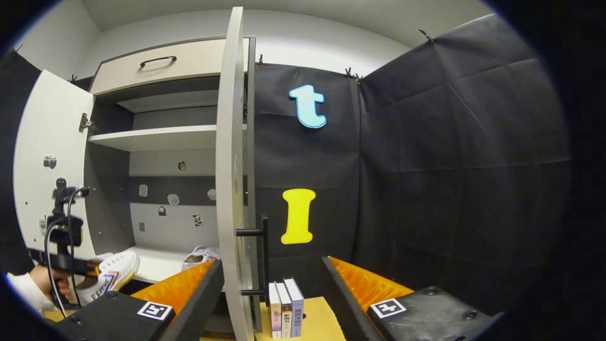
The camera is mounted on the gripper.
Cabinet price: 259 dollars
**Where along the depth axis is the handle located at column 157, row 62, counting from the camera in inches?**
about 14.9 inches

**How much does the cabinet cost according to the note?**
259 dollars

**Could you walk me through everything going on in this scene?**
A pale cabinet with shelves stands open on the left, and a gripper device near its lower left is beside a white shoe. To the right, black sheeting covers the walls, with a blue letter t and a yellow letter I on it. Some books stand upright near the bottom, between the orange-tipped jaws of the camera's own gripper.

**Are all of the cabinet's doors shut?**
No, the cabinet is standing open.

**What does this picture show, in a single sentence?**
It shows a wide-angle gripper view of an open shelved cabinet next to black-draped walls decorated with two colourful letters.

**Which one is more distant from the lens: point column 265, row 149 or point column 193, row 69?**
point column 265, row 149

